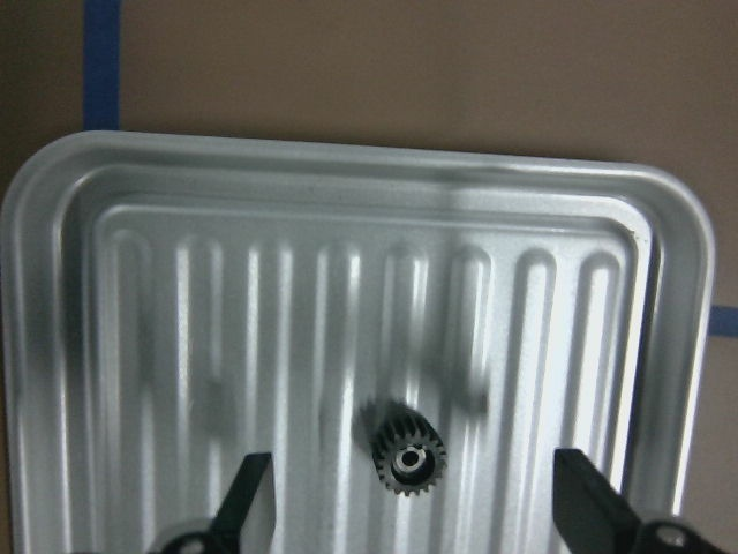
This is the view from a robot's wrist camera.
- Pick the nearer of point (x=542, y=433) and point (x=321, y=159).
= point (x=321, y=159)
- depth from camera for point (x=600, y=150)
Use inches. Number only.
= 6.4
- How far from the camera would you say point (x=344, y=507) is (inches)? Number only.
= 6.7
- i need the depth for point (x=77, y=528)
Use inches. Number only.
= 6.4
